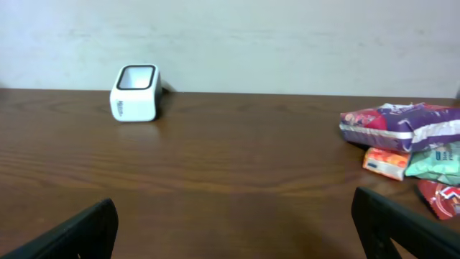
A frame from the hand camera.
- How far to the side of the end effector does the purple packet at pixel <412, 128> lie?
[A] left by 24.8 cm [B] right by 24.8 cm
- [B] right by 24.8 cm
- Tell me how far into the scene the purple packet at pixel <412, 128> sits, measured from the camera.
[A] 12.5 cm [B] 19.8 cm [C] 31.2 cm [D] 7.9 cm
- [C] 31.2 cm
- Given the gripper's current pointing direction, how far ahead of the fingertips is the orange packet at pixel <387, 162>?
[A] 46.6 cm [B] 21.9 cm
- [B] 21.9 cm
